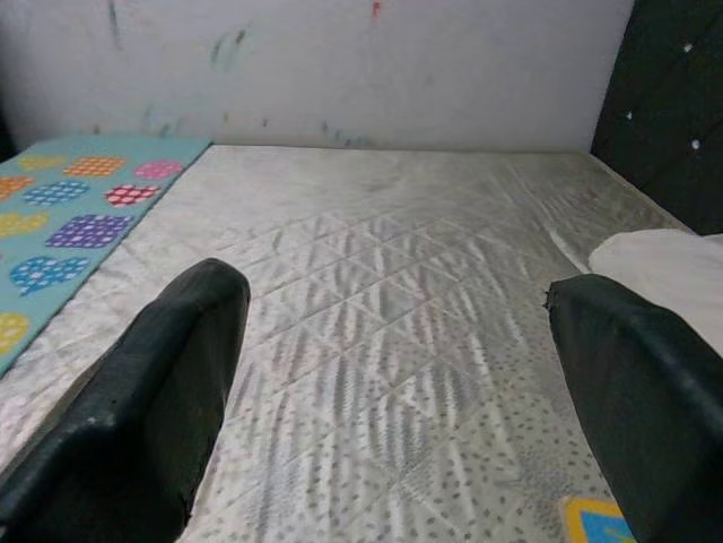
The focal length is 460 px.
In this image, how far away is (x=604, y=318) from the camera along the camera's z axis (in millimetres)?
81

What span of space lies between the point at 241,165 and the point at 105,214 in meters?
0.39

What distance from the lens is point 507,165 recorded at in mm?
1315

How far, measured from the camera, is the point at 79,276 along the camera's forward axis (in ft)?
2.65

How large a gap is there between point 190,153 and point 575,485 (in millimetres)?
1220

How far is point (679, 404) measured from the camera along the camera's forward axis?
63mm

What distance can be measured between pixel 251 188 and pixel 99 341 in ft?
1.86

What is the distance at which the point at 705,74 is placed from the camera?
976mm

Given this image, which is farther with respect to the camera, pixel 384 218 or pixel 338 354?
pixel 384 218

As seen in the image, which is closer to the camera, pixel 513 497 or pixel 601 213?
pixel 513 497

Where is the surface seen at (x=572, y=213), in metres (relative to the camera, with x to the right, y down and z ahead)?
(0.498, -0.130, 1.071)

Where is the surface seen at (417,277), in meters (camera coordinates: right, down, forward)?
(0.104, 0.017, 0.829)

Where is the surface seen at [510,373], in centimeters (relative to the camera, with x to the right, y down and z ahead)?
(20.9, 14.6, 63.7)

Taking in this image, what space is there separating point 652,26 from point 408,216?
2.592 ft

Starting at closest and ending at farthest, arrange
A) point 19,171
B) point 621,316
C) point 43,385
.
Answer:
point 621,316 < point 43,385 < point 19,171

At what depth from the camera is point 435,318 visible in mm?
735

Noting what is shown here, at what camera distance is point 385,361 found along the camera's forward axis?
25.63 inches

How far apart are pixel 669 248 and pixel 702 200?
1.255 feet

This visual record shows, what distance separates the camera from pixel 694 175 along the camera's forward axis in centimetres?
100.4

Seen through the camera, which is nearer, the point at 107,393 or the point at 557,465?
the point at 107,393

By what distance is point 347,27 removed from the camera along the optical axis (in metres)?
1.26

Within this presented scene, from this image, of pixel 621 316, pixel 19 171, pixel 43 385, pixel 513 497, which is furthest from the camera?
pixel 19 171

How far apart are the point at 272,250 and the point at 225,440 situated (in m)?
0.43
